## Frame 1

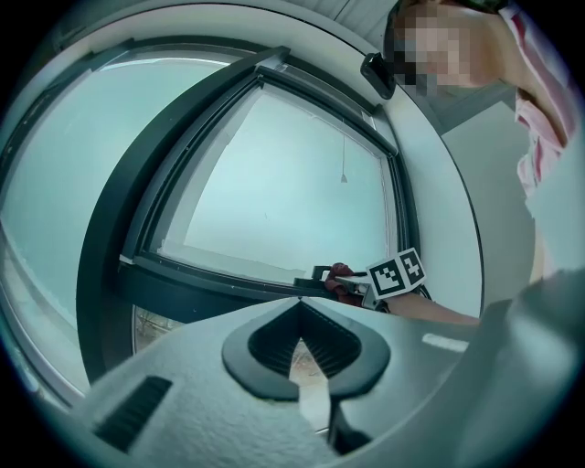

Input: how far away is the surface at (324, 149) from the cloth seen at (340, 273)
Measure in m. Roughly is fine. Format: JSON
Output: {"estimate_m": 0.48}
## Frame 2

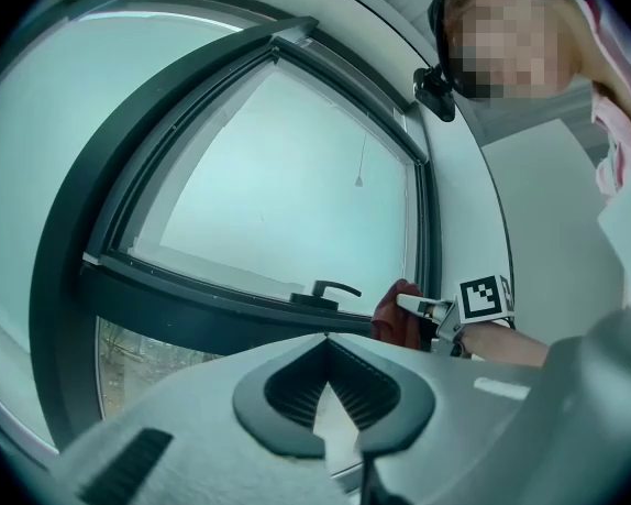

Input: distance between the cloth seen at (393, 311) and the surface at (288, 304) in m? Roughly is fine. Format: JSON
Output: {"estimate_m": 0.20}
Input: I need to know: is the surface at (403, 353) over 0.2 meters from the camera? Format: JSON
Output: {"estimate": false}
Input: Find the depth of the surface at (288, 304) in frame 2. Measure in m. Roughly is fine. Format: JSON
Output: {"estimate_m": 0.30}
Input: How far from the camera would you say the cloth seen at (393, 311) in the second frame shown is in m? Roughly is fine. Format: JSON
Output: {"estimate_m": 0.28}
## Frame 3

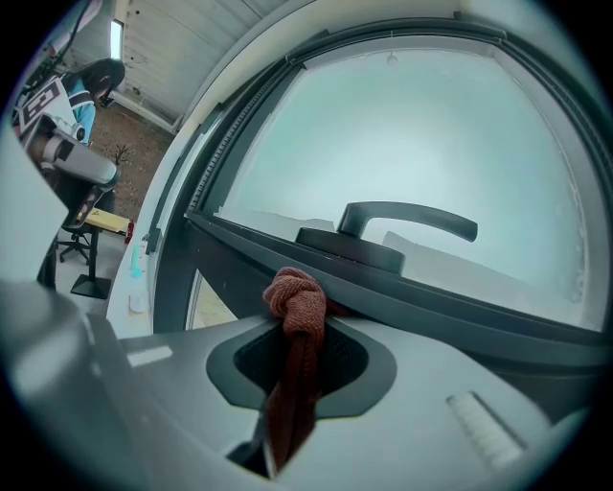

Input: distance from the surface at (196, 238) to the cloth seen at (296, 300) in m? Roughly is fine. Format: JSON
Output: {"estimate_m": 0.30}
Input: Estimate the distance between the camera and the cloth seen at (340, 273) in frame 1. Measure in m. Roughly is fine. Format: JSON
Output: {"estimate_m": 0.33}
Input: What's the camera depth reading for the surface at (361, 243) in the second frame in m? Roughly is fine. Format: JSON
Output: {"estimate_m": 0.49}
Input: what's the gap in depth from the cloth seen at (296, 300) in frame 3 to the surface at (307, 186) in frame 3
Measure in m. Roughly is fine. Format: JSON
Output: {"estimate_m": 0.15}
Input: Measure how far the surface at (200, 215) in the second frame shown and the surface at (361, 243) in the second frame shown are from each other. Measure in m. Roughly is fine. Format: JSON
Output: {"estimate_m": 0.42}
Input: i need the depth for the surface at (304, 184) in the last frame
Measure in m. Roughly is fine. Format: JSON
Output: {"estimate_m": 0.24}
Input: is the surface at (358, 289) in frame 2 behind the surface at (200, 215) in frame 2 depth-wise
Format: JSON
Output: {"estimate": true}
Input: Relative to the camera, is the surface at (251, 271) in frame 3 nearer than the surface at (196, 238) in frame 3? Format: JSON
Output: {"estimate": true}
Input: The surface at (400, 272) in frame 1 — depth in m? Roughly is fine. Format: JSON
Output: {"estimate_m": 0.18}
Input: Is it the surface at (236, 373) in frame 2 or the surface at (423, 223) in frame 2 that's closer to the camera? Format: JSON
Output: {"estimate": "surface at (236, 373) in frame 2"}
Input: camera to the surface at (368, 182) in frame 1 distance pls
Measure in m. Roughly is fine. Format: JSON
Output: {"estimate_m": 0.59}
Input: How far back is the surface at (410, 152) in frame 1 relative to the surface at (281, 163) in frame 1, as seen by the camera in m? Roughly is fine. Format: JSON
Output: {"estimate_m": 0.18}
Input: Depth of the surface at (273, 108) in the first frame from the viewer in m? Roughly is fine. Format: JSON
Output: {"estimate_m": 0.46}
